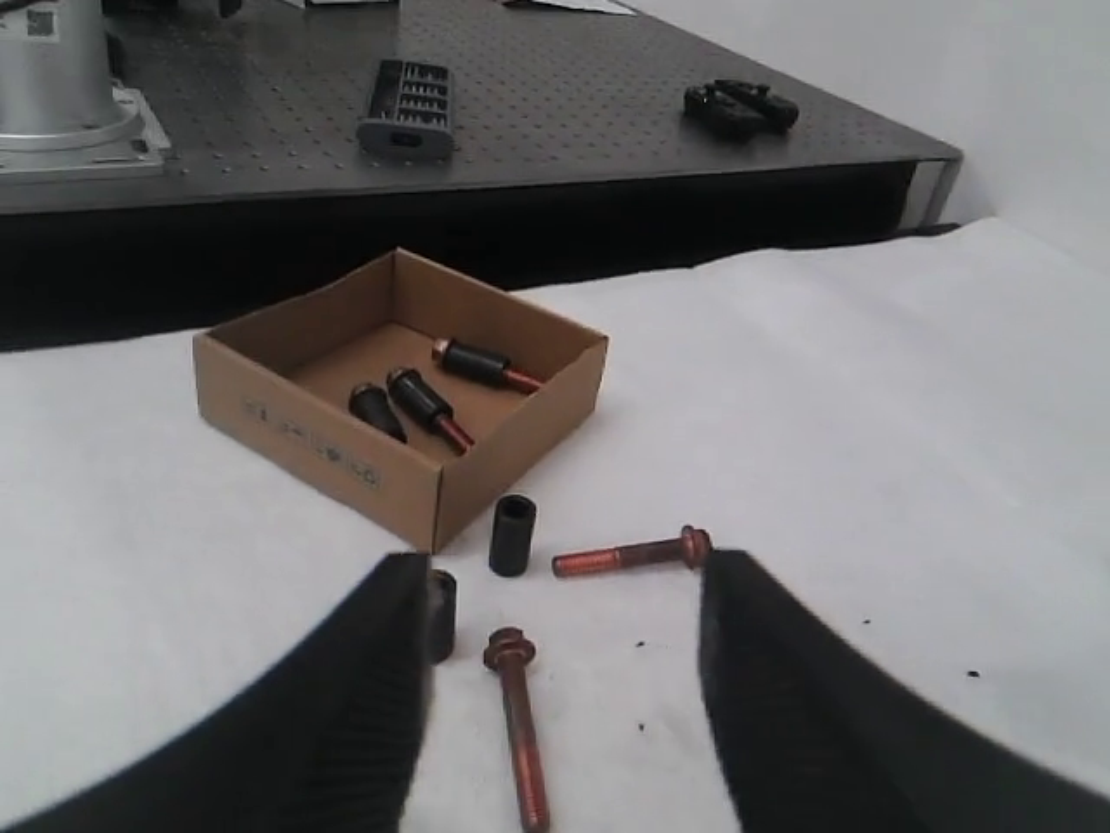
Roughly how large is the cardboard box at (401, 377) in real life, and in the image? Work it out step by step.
Real size ~ 15.8 cm
Opposite edges: (279, 304), (540, 460)
Size in the image = sqrt((540 - 279)**2 + (460 - 304)**2) = 304 px
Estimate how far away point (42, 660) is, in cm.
31.1
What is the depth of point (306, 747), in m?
0.072
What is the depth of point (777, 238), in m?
0.783
